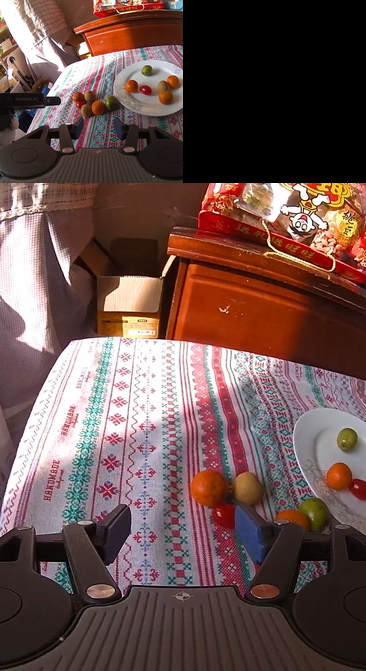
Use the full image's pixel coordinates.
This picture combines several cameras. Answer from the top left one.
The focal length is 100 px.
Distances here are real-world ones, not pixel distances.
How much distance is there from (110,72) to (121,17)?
0.215 m

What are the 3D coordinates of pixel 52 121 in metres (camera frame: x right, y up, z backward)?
(-0.111, -0.085, -0.273)

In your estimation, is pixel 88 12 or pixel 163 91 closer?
pixel 163 91

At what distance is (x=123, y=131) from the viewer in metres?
0.087

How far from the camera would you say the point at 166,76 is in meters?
0.225

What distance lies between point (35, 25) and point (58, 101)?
0.544m

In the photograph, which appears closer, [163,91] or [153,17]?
[163,91]

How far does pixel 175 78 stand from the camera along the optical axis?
0.179 m

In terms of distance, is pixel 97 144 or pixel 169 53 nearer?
pixel 97 144

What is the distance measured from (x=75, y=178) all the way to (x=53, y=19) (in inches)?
28.80

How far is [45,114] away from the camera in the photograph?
12.15 inches

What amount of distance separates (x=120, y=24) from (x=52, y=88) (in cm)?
36.8

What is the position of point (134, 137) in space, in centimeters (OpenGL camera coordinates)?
(3.1, -3.4, -6.7)

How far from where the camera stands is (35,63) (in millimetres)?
606

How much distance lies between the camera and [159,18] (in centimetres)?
25.1

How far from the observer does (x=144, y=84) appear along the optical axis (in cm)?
23.9

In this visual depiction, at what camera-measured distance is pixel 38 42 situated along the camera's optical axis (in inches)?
20.57
